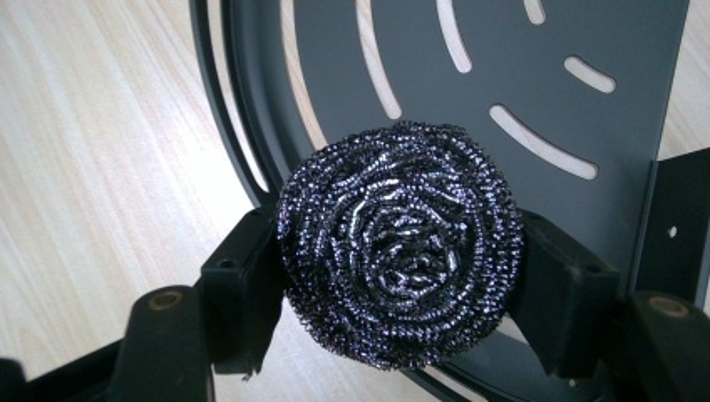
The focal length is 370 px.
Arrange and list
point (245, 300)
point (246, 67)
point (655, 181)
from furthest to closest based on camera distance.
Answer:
point (246, 67) > point (655, 181) > point (245, 300)

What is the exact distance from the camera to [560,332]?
0.219ft

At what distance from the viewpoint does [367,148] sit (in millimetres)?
69

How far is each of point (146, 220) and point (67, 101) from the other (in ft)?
0.28

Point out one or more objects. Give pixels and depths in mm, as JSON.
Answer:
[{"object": "round steel-wool scourer", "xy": [399, 247], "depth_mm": 65}, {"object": "corner shelf", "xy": [504, 69], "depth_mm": 174}]

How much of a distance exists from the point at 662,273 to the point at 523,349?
0.212ft

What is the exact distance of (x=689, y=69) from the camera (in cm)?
16.3

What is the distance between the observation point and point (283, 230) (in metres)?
0.07

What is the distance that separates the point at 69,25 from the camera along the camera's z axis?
0.684 feet

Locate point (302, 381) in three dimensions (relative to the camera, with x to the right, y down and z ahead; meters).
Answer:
(-0.026, 0.090, 0.181)

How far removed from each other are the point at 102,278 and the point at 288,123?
0.13 m

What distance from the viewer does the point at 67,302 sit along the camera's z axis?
0.20 meters

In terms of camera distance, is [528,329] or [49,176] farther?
[49,176]

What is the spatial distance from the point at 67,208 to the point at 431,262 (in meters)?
0.22

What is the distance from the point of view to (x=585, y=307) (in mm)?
64

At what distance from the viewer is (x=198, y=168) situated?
0.19m

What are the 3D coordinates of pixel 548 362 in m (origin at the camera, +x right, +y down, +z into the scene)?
(0.038, 0.032, 0.071)

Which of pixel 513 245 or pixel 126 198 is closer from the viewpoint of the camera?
pixel 513 245
